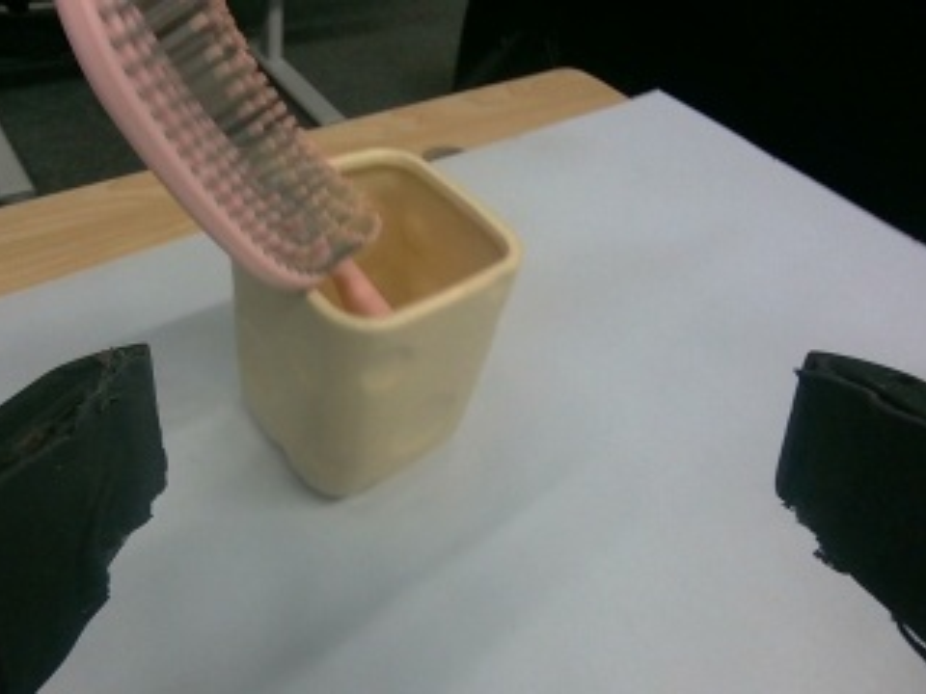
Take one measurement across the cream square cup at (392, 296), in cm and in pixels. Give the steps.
Real size ≈ 12.5 cm
Edge pixels: (269, 434), (476, 204)
Size in pixels = sqrt((476 - 269)^2 + (434 - 204)^2) = 309 px
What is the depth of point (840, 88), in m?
0.908
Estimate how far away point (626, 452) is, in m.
0.306
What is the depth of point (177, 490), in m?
0.256
